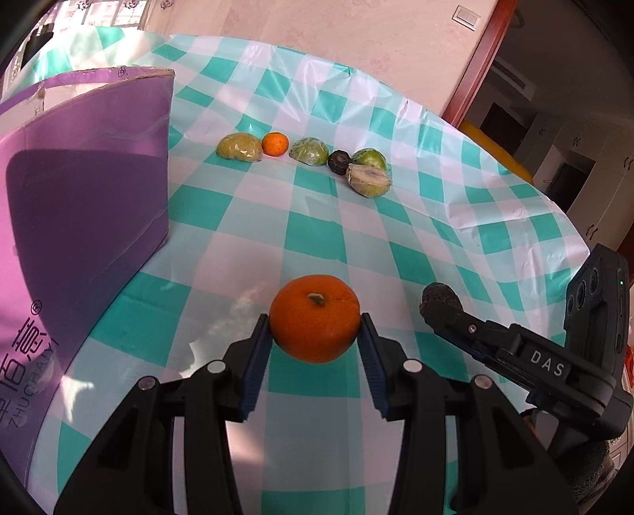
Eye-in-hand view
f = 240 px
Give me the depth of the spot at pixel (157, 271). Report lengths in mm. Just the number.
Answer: 140
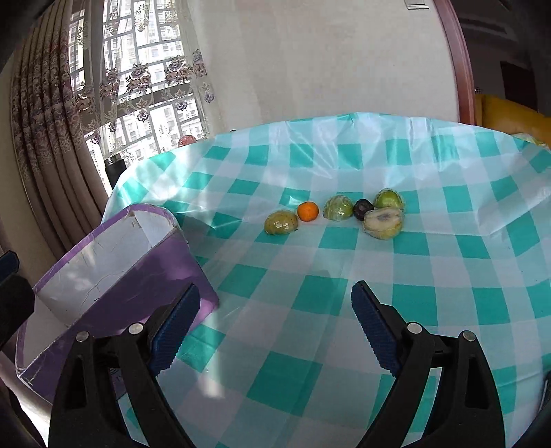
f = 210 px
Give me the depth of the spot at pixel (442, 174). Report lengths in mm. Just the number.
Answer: 319
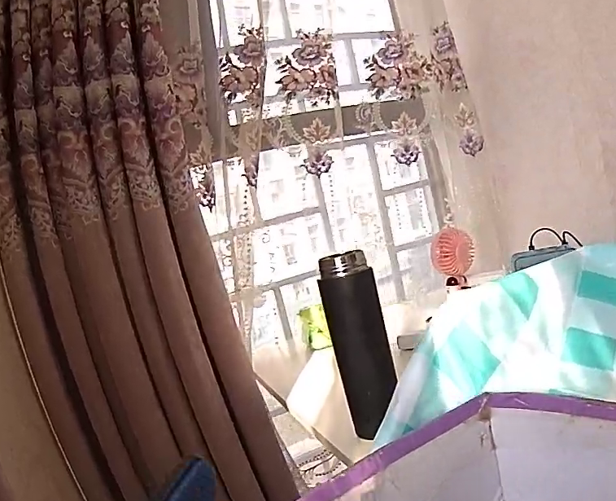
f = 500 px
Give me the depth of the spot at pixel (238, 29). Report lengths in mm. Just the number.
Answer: 1014
